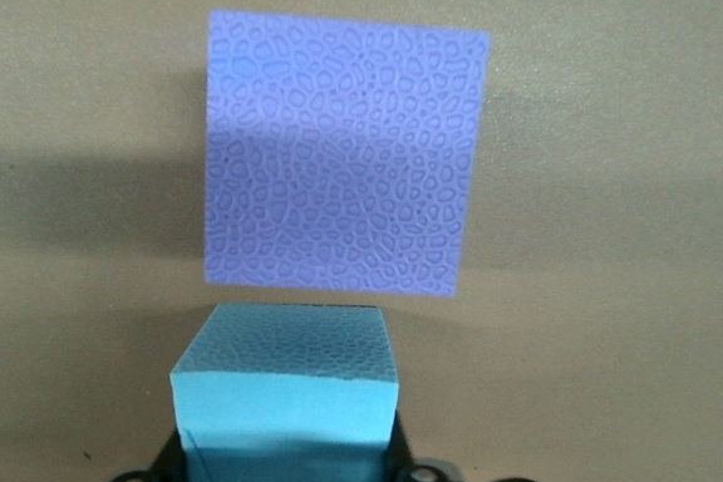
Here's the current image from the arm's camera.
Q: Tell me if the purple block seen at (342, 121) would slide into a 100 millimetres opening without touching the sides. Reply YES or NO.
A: YES
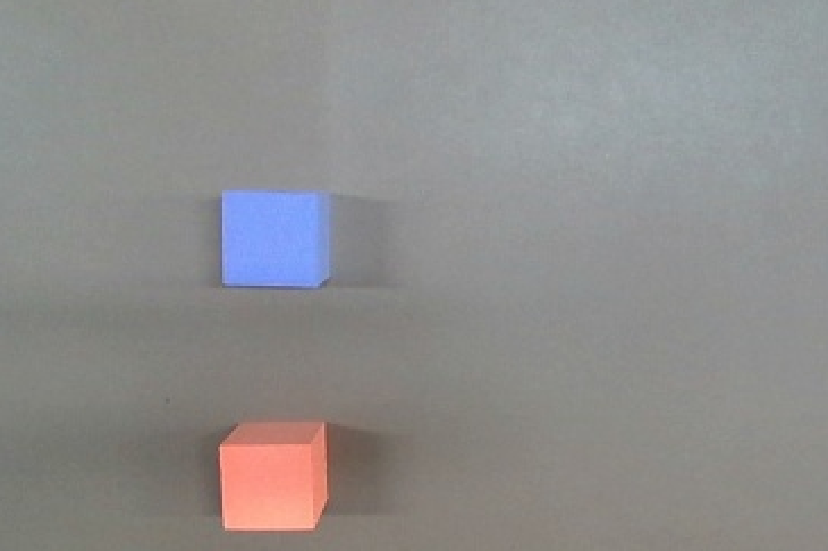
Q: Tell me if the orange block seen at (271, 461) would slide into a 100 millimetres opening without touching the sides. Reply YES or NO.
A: YES
